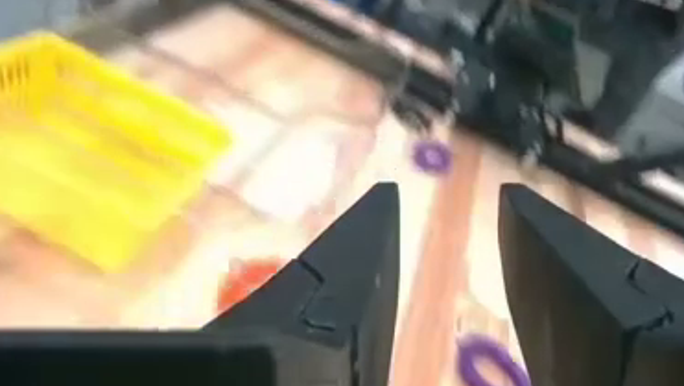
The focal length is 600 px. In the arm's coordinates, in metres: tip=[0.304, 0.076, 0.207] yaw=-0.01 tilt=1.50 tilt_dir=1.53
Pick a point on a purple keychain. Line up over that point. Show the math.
Purple keychain: at (478, 346)
Where the gripper would land: below the image
Error right in the image ≈ 0.137 m
Error up in the image ≈ 0.218 m
Image right, in the arm's axes = (cos(yaw), sin(yaw)) = (cos(-0.01), sin(-0.01)) = (1.000, -0.010)
Image up, in the arm's axes = (-sin(yaw), cos(yaw)) = (0.010, 1.000)
Move = error right × image right + error up × image up = 0.137 × (1.000, -0.010) + 0.218 × (0.010, 1.000) = (0.139, 0.217) m
Goal = tip + move = (0.304, 0.076) + (0.139, 0.217) = (0.443, 0.293) m
Distance to move = √(0.139² + 0.217²) = 0.258 m
Already lined up (within 0.02 m)? 0.258 ≥ 0.02, so no
